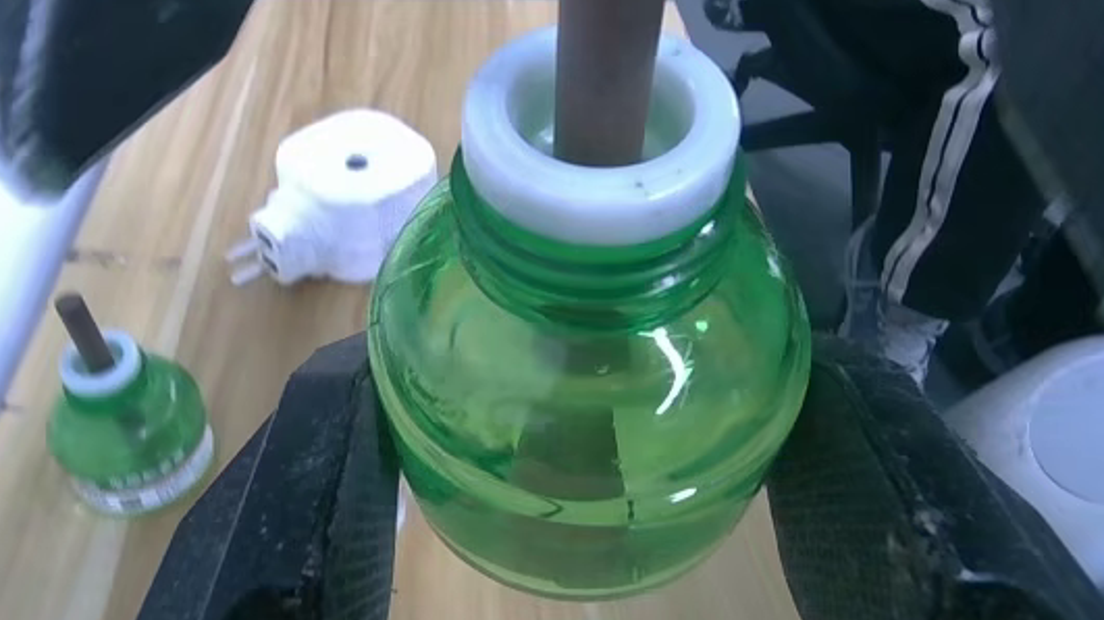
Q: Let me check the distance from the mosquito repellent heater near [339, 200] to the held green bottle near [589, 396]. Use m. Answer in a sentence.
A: The held green bottle near [589, 396] lies at a distance from the mosquito repellent heater near [339, 200] of about 0.236 m.
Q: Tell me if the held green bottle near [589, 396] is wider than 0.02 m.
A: yes
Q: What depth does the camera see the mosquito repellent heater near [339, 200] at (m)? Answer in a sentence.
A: Judging by eye, the mosquito repellent heater near [339, 200] is 0.291 m from the camera.
